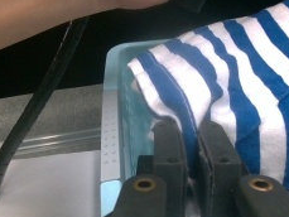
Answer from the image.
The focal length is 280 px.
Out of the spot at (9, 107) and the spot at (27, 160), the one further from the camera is the spot at (9, 107).
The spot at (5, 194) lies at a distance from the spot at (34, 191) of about 0.024 m.
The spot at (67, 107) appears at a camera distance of 1.370 m.
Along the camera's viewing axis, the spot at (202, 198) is 0.084 m out.
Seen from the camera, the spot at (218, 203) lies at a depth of 0.076 m.
